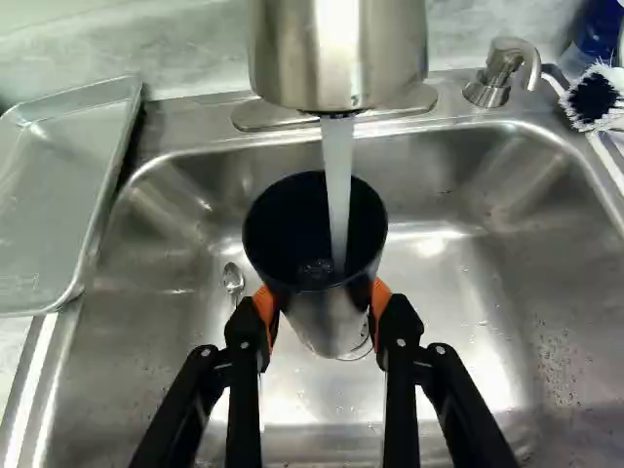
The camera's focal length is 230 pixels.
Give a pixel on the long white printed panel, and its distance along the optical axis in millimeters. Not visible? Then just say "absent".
absent
I'd like the distance from the camera to the spot at (x=142, y=306).
294 millimeters
Is a shallow metal tray visible?
yes
Relative to the camera, is the dark cup farther off than the spot at (x=94, y=88)? Not visible? Then just say "absent".
no
Distance from the soap pump at (x=498, y=72) to the spot at (x=229, y=39)? Not visible? Then just say "absent".
328 millimeters
Is there a faucet in this image?
yes
